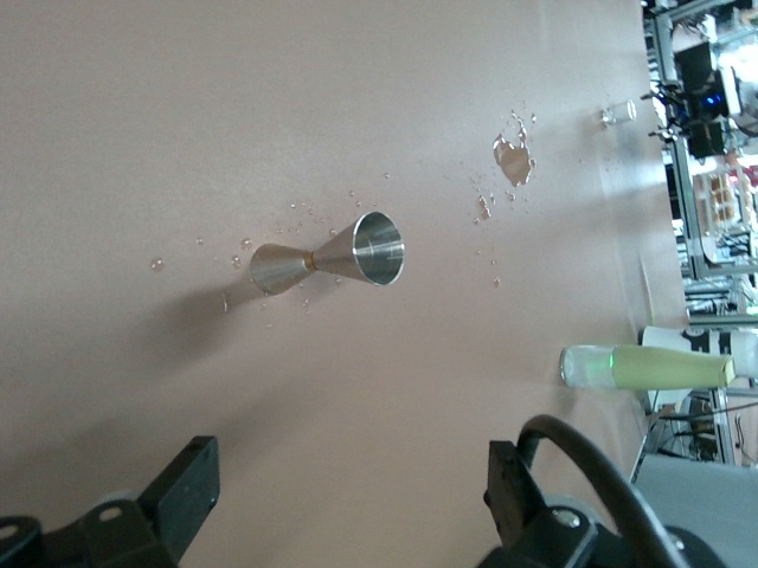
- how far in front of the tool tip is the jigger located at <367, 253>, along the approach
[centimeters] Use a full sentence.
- The approach-axis offset between the TCP and the jigger located at <367, 253> is 15.4 centimeters.
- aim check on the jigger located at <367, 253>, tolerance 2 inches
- No.
